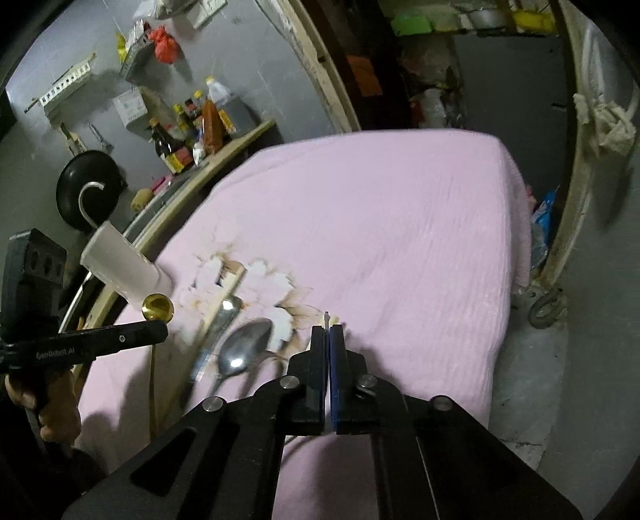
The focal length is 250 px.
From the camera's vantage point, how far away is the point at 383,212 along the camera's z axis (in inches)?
8.20

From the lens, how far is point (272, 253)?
0.760ft

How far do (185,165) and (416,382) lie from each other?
96.6 cm

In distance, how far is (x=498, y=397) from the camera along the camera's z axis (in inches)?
21.81

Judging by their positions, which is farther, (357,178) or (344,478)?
(357,178)

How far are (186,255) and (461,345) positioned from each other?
13.53 inches

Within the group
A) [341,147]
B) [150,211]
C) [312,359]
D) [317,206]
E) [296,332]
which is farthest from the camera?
[150,211]

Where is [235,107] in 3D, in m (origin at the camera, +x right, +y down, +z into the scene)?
(-0.273, -0.511, 0.618)

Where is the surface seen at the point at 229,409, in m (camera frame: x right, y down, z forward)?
(-0.031, 0.046, 0.068)

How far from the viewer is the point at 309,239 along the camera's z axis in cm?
22.4

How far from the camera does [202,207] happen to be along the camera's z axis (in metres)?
0.396

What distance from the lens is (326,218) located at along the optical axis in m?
0.233

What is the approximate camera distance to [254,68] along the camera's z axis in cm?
53.9

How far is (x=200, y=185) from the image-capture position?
0.552 metres

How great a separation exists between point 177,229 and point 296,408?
60.3 centimetres

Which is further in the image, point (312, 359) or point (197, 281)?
point (197, 281)

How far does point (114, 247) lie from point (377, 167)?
32.4 cm

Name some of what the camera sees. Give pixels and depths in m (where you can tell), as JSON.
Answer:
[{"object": "black pan", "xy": [86, 192]}, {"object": "pink cloth", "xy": [380, 220], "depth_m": 0.204}]
